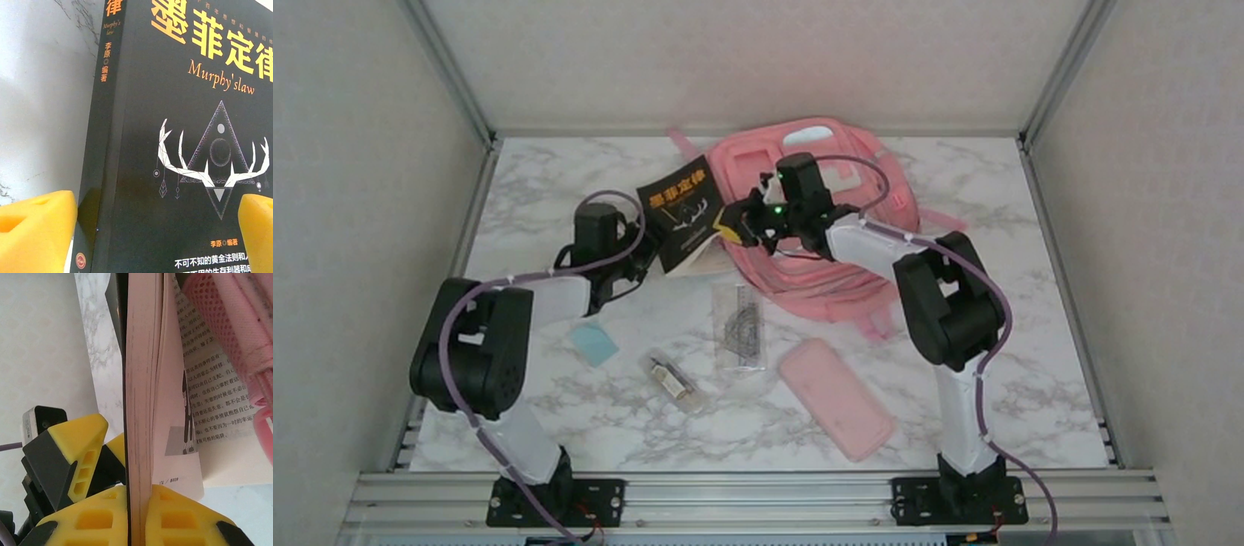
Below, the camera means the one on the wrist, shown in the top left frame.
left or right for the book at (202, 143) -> right
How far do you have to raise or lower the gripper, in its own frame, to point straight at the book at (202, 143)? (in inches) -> up: 0.4
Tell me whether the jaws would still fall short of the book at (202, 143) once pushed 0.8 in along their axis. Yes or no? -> yes
